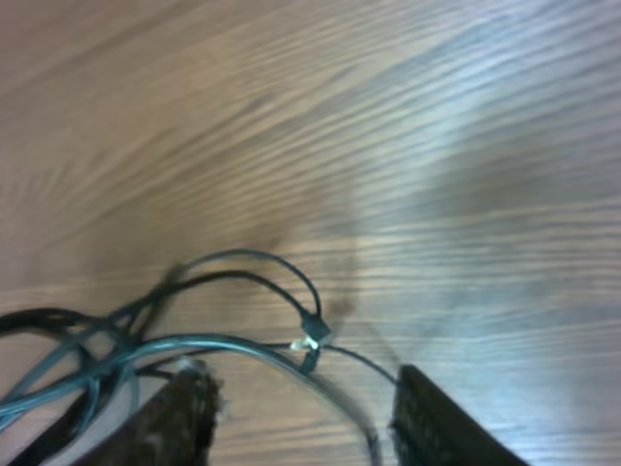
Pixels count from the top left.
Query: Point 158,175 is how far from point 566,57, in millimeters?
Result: 328 mm.
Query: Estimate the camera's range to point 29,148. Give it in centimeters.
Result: 44.6 cm.
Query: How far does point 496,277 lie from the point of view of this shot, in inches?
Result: 11.6 in.
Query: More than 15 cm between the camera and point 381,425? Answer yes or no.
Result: Yes.
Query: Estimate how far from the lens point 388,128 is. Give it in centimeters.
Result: 29.8 cm.
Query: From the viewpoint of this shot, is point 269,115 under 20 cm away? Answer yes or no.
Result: No.
